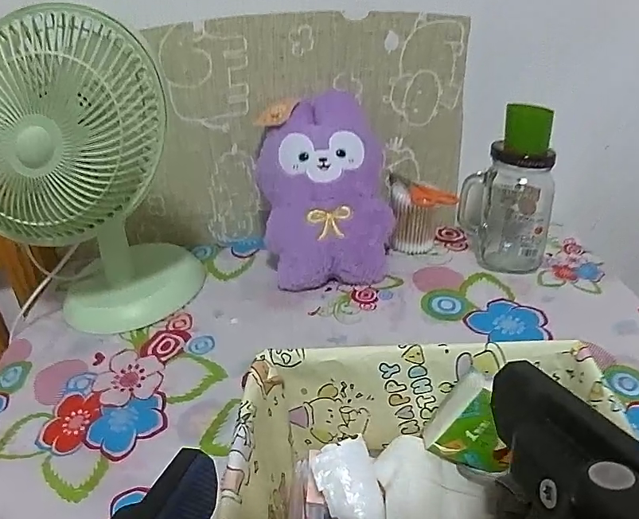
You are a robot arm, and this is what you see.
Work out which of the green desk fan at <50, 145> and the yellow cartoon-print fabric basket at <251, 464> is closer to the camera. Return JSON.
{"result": "yellow cartoon-print fabric basket"}

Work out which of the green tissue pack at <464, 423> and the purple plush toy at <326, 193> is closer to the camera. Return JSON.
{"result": "green tissue pack"}

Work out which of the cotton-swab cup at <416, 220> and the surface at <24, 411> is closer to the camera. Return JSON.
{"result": "surface at <24, 411>"}

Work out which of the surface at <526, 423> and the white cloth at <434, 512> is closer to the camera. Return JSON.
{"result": "surface at <526, 423>"}

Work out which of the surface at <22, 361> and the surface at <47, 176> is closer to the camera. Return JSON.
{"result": "surface at <47, 176>"}

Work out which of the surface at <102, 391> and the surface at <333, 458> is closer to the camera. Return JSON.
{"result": "surface at <333, 458>"}

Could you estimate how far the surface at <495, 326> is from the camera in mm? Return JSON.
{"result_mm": 431}

